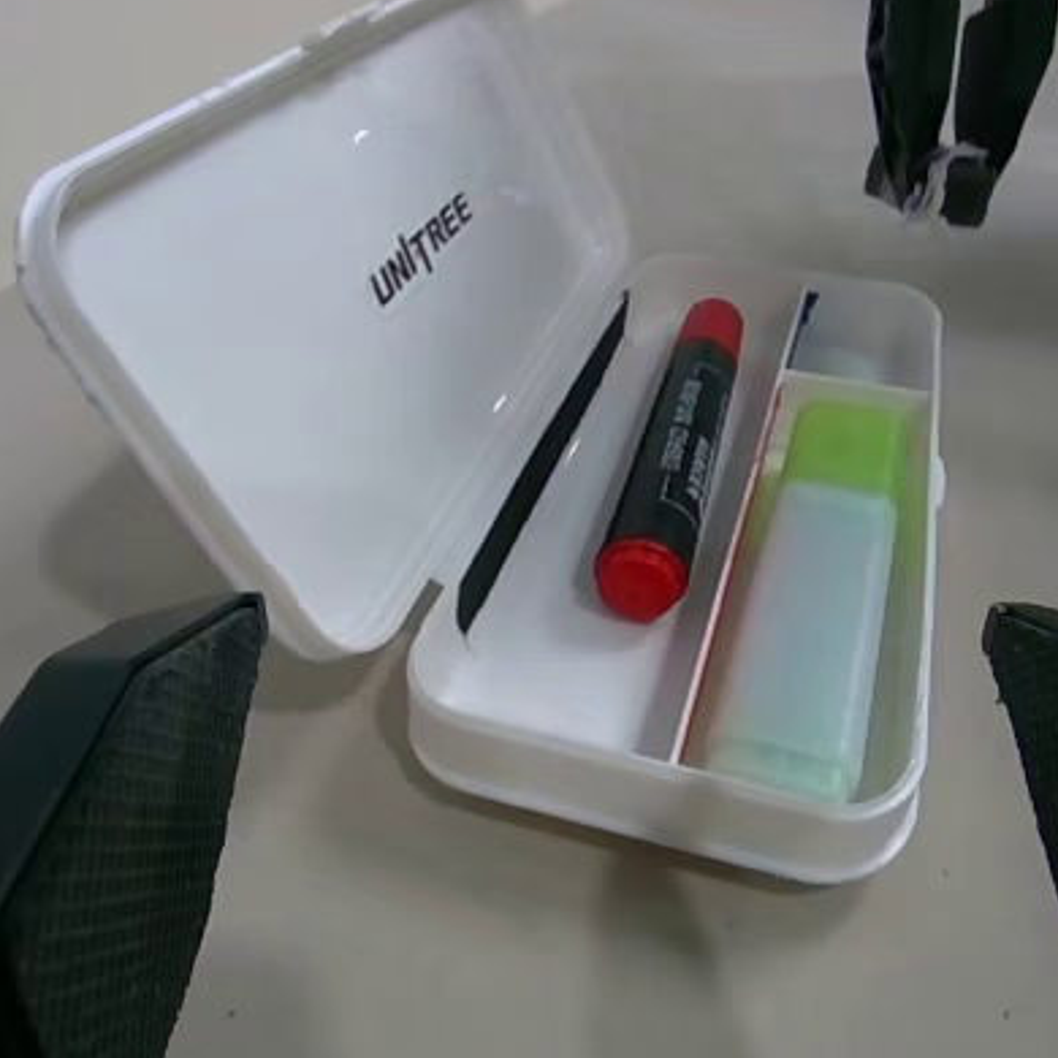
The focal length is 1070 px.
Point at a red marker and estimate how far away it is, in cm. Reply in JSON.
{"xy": [663, 454], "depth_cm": 23.2}
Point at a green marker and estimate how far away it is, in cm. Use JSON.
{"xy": [820, 565], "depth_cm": 21.1}
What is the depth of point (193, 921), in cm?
8.3
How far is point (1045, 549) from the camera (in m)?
0.24
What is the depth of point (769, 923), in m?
0.17
